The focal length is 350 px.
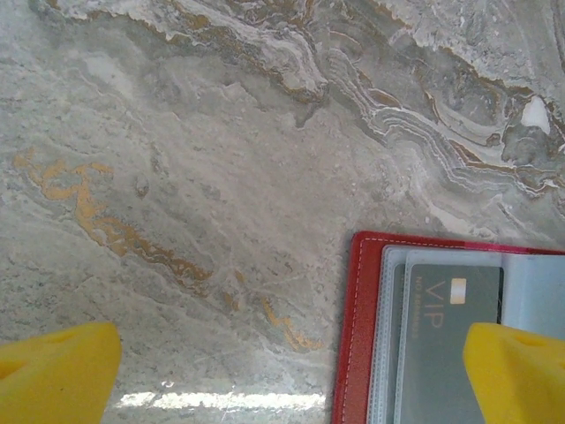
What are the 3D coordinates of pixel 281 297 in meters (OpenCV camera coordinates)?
(-0.002, 0.033, 0.135)

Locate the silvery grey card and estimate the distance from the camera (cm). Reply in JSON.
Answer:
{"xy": [450, 344], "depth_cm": 16.3}

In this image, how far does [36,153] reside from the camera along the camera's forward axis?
4.25 inches

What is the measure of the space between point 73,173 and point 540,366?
0.133 meters

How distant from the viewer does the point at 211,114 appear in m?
0.126

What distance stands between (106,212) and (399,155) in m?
0.119

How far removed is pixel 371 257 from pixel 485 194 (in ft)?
0.235

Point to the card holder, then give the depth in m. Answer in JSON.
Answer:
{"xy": [357, 336], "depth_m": 0.146}

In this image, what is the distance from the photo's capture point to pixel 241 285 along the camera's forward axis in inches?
5.11

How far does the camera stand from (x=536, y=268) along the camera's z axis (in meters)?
0.182

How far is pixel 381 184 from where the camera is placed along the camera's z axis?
150 millimetres

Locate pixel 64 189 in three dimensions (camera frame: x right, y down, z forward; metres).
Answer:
(-0.071, -0.007, 0.111)

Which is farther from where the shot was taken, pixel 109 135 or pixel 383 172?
pixel 383 172

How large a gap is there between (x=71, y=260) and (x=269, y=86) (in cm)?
9.2

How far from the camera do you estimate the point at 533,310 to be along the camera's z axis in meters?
0.181

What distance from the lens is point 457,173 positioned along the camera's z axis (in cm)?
16.4

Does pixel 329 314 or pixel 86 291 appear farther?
pixel 329 314

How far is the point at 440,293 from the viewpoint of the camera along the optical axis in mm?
161

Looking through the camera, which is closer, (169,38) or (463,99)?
(169,38)
